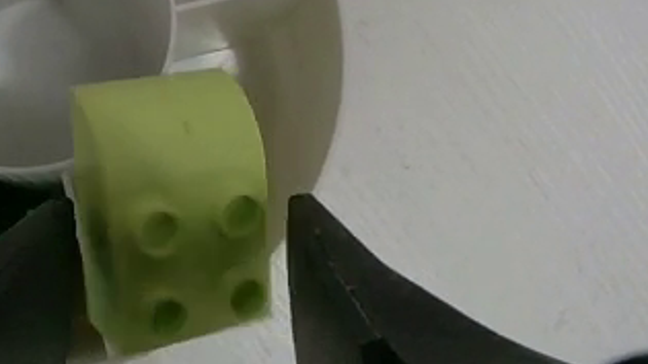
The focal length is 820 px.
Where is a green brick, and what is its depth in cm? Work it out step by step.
Position in the image: (167, 147)
Endpoints: (157, 78), (189, 338)
Size in the image = √((189 - 157)² + (338 - 78)²) = 262 px
Real size ≈ 4.8 cm
Depth = focal length × real size / size in the image = 820 × 4.8 / 262 = 15.0 cm
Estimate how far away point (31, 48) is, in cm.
25.6
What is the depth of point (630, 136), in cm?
30.2
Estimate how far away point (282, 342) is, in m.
0.276
